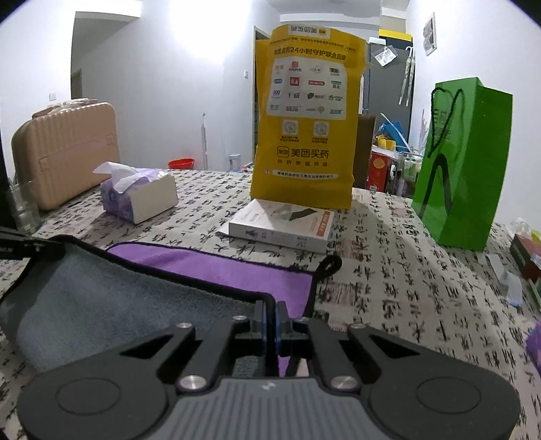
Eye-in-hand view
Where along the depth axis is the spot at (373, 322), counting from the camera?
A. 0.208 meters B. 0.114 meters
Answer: A
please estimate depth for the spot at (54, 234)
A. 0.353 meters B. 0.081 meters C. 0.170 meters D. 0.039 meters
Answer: A
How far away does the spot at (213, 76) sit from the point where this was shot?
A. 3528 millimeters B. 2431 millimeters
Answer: B
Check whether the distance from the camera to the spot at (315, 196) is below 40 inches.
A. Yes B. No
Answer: A
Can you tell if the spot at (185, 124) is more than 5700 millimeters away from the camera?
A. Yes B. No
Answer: B
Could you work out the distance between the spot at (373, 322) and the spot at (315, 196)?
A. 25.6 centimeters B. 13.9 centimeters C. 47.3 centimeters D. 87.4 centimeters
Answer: A
